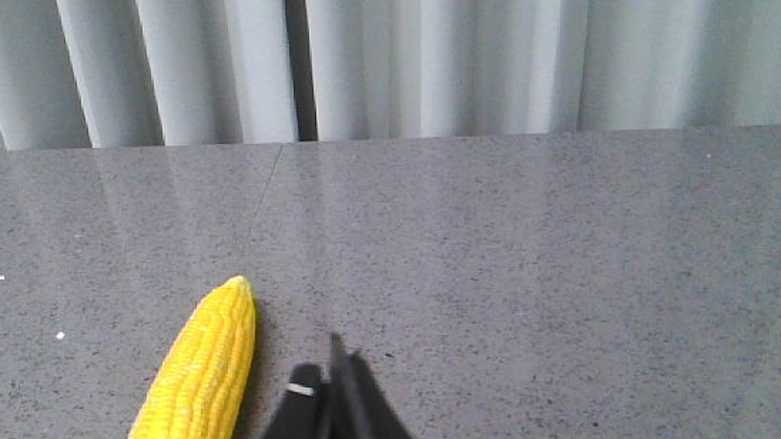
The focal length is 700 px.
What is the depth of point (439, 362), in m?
0.44
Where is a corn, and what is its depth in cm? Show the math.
Position in the image: (180, 432)
Edge pixels: (154, 381), (239, 404)
Apparent size = sqrt((239 - 154)^2 + (404 - 381)^2) = 88 px
Real size: about 4.7 cm
Depth = focal length * real size / apparent size = 700 * 4.7 / 88 = 37.4 cm
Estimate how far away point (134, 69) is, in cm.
78.8
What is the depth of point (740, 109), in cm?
73.4
